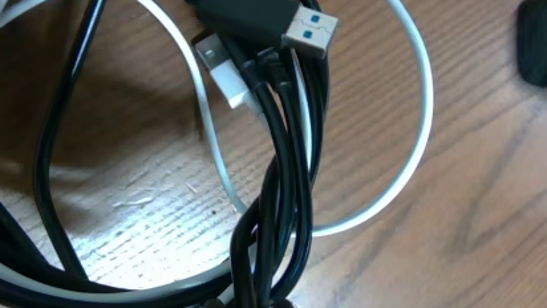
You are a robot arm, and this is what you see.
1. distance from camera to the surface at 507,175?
9.6 in
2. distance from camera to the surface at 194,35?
5.8 in
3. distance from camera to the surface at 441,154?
8.5 in
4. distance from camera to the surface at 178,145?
5.9 in
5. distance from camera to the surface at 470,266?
9.6 in
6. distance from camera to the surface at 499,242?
10.0 in
